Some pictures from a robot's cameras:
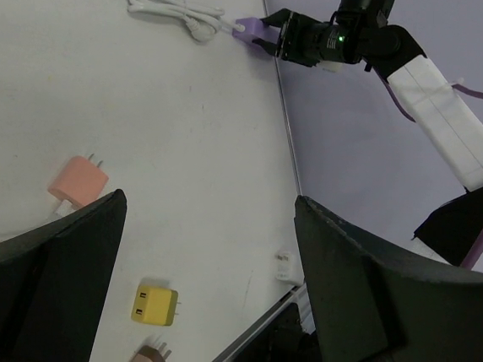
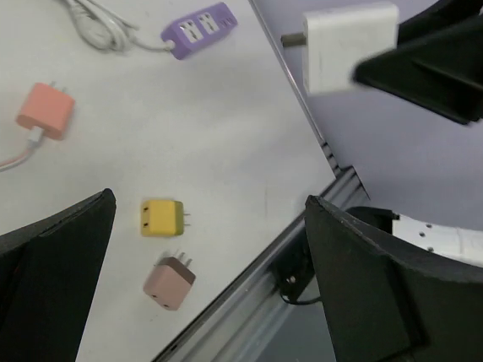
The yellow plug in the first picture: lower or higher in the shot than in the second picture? lower
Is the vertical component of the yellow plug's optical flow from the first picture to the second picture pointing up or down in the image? up
